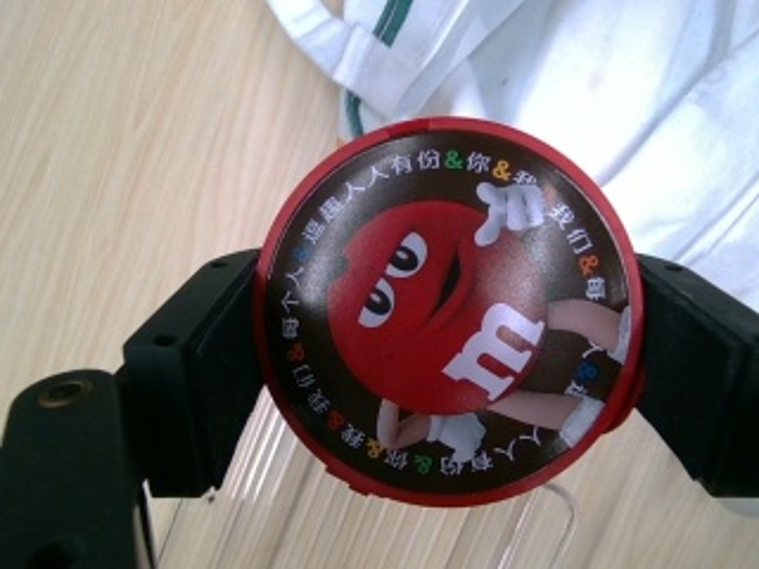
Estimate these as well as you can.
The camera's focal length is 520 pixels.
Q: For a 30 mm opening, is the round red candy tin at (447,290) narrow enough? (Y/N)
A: N.
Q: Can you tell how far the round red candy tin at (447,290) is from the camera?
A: 8 cm.
